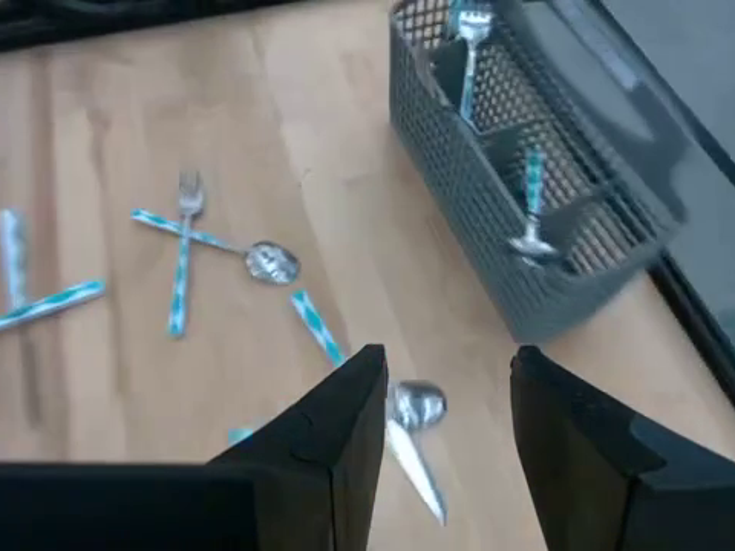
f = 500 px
* **the spoon at 411,406 in-plane end effector correction:** 0.4 centimeters to the left, 19.1 centimeters down.
* **fingers to the spoon at 411,406 forward along the tool axis:** 25.8 centimeters.
